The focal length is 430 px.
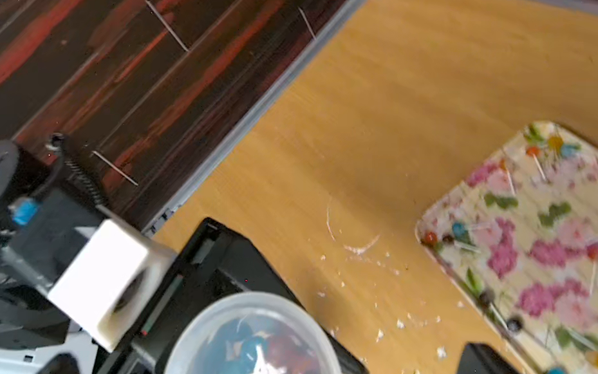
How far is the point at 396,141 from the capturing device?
2.126 ft

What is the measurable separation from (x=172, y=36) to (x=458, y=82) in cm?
46.2

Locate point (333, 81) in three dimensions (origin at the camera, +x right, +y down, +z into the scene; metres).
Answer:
(0.060, -0.179, 0.762)

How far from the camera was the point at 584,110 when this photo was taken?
55.6 centimetres

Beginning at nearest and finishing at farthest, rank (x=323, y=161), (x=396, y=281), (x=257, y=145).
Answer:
1. (x=396, y=281)
2. (x=323, y=161)
3. (x=257, y=145)

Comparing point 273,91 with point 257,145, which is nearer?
point 257,145

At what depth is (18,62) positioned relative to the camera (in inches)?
22.35

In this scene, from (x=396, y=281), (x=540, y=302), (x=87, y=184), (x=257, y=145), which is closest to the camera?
(x=87, y=184)

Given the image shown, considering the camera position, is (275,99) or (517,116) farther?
(275,99)

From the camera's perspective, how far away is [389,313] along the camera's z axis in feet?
1.78

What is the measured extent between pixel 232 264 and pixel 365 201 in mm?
421

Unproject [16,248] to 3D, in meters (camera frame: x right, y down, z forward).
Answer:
(-0.102, 0.020, 0.151)

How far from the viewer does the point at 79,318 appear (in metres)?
0.15

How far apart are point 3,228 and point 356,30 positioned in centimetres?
71.6

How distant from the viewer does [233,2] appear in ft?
2.42

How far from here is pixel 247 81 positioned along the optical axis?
842mm

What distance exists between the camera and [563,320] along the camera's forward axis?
469 mm

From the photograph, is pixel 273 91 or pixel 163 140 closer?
pixel 163 140

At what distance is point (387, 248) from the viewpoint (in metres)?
0.58

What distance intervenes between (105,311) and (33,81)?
0.58 metres

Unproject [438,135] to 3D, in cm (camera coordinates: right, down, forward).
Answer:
(19.3, -7.2, 62.5)

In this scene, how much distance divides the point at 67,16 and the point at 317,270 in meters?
0.49

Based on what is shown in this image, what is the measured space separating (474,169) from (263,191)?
31.2cm
